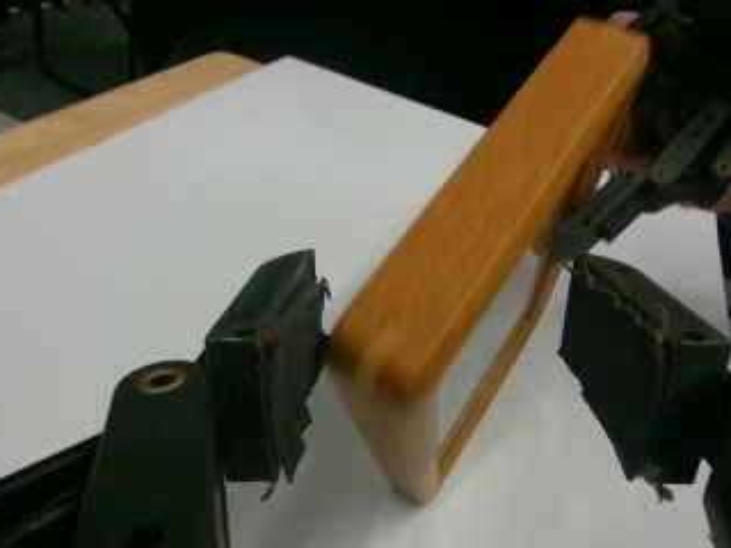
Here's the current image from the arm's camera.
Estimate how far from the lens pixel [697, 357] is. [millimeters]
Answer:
Maybe 65 millimeters.
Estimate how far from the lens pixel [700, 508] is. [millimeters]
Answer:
Maybe 244 millimeters.
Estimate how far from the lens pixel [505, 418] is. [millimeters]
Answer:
Maybe 270 millimeters.
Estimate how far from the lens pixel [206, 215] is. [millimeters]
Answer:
Maybe 360 millimeters.
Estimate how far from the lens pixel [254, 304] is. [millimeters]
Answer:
Maybe 79 millimeters.
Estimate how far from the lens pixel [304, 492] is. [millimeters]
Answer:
Maybe 228 millimeters.
